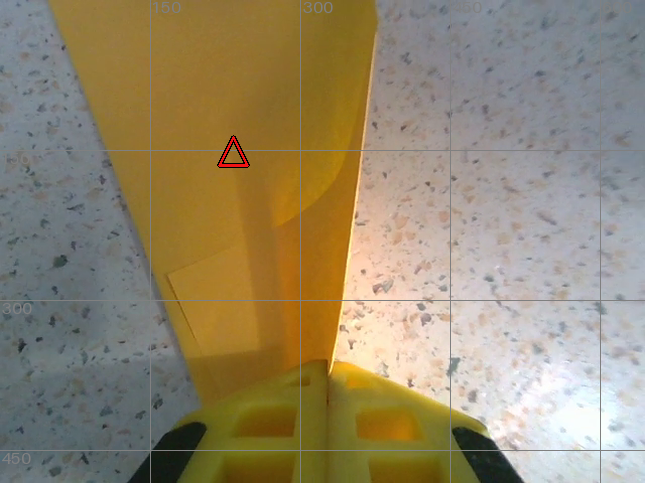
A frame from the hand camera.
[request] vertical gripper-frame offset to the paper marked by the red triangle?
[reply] Moving 4.4 cm up aligns it.
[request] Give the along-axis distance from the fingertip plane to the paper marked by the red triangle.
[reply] 4.8 cm or so.
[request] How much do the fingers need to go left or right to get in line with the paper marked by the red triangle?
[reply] From here, 2.9 cm left.
